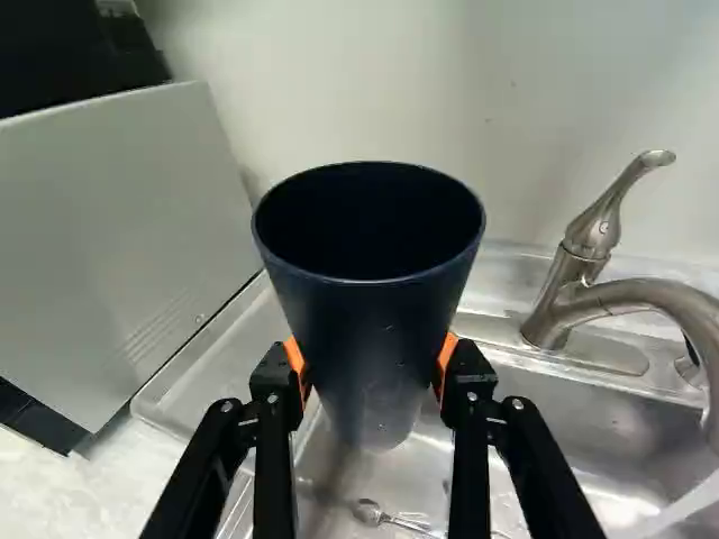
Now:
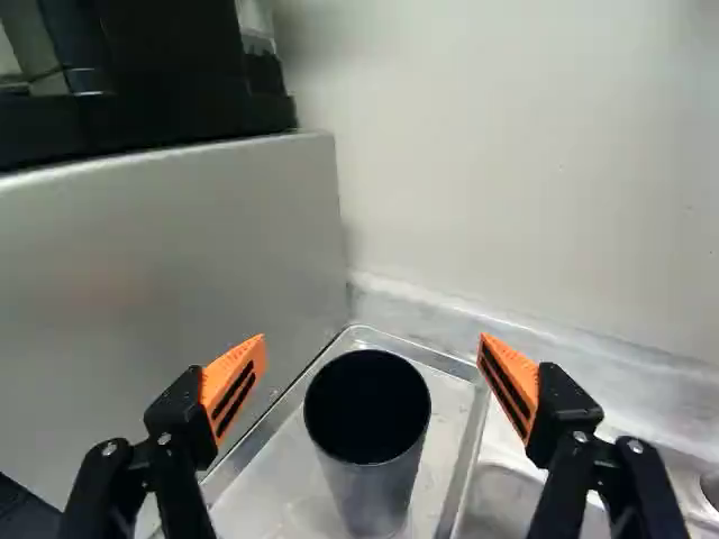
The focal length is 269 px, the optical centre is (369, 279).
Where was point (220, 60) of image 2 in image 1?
[79, 27]
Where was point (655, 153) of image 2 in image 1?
[457, 80]
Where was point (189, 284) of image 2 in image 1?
[87, 219]
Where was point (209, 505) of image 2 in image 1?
[157, 400]
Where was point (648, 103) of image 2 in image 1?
[444, 37]
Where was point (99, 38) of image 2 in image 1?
out of view
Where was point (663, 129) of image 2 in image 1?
[459, 59]
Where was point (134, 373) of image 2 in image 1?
[56, 289]
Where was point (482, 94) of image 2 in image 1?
[327, 38]
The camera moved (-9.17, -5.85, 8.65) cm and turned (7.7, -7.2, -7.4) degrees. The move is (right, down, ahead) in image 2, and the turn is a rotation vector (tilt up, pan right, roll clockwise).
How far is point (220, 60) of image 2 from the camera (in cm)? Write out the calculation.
Match in image 1: (79, 27)
Lens distortion: too large to triangulate
Depth by eye ≈ 21.7 cm
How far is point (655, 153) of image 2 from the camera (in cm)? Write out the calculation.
Match in image 1: (457, 80)
Lens distortion: too large to triangulate
Depth by eye ≈ 23.8 cm
